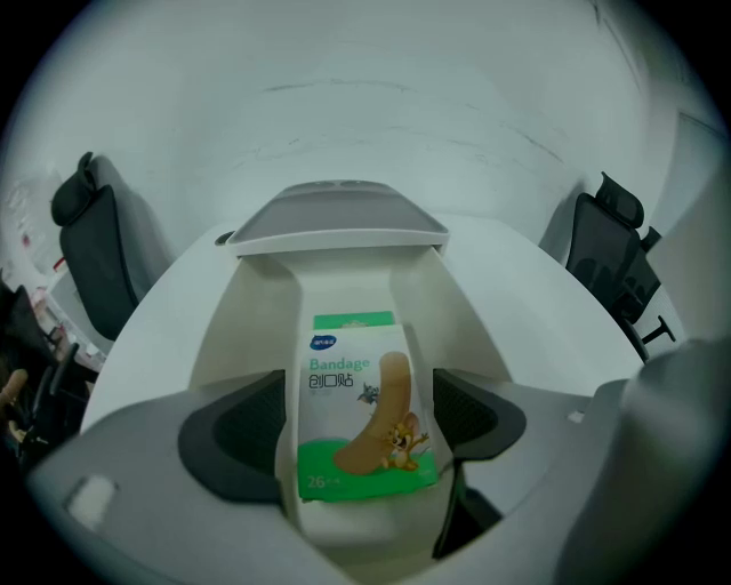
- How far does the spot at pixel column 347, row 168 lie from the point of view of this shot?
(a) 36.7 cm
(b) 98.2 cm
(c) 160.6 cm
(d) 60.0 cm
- (a) 36.7 cm
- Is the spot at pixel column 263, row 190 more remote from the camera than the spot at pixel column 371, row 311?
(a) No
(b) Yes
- (b) Yes
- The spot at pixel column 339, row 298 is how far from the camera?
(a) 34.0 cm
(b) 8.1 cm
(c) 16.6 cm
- (c) 16.6 cm
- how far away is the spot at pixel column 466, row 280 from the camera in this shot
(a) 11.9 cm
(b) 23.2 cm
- (b) 23.2 cm
